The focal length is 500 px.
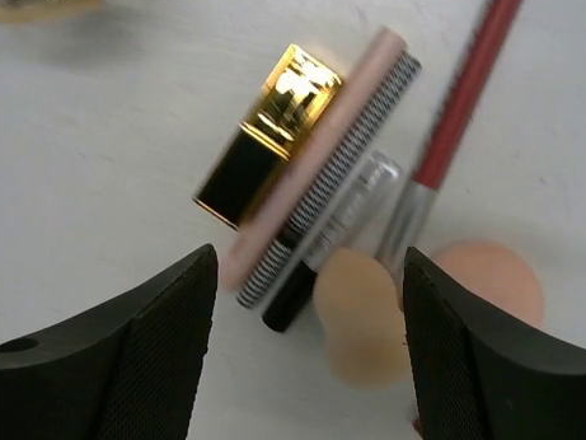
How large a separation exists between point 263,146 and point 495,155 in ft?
0.317

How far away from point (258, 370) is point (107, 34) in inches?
6.51

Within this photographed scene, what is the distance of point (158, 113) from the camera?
0.219 metres

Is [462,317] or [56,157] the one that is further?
[56,157]

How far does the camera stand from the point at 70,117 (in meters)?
0.225

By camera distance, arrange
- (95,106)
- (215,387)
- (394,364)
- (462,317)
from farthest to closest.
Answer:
(215,387)
(95,106)
(394,364)
(462,317)

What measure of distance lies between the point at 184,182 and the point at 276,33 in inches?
2.98

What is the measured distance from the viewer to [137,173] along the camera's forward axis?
22.7 centimetres

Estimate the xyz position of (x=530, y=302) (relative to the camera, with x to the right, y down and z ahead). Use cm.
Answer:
(10.5, 3.6, 21.3)

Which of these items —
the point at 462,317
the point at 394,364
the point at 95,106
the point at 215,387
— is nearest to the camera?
the point at 462,317

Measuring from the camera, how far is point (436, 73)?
19.8 centimetres

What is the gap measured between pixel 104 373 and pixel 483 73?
173 mm

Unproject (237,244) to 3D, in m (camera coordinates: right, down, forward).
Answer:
(-0.024, 0.011, 0.217)

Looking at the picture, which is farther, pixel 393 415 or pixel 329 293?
pixel 393 415

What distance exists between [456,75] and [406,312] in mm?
110

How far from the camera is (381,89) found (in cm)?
19.5

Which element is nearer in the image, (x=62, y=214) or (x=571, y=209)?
(x=571, y=209)

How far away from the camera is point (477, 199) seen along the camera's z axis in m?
0.208

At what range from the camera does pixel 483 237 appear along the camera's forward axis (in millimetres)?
212

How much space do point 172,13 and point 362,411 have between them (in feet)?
0.654

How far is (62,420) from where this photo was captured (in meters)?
0.067

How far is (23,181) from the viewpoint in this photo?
235 millimetres

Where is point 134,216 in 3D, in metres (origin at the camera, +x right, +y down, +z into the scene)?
(-0.072, -0.002, 0.232)
